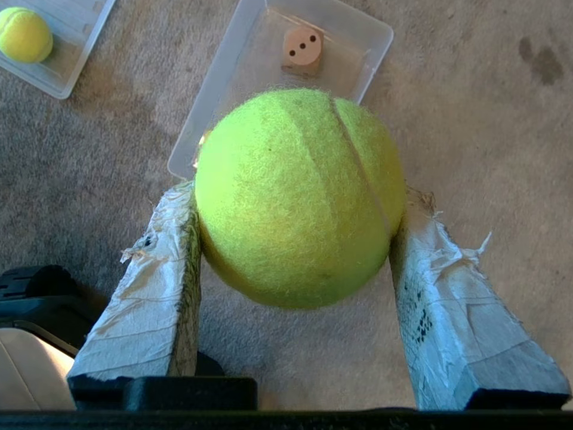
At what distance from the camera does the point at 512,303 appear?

The camera is 579 mm from the point at 512,303.

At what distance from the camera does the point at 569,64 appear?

The camera is 535 mm from the point at 569,64.

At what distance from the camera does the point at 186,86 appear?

The camera is 517 mm from the point at 186,86.

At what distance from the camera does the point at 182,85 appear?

The camera is 516 mm from the point at 182,85.

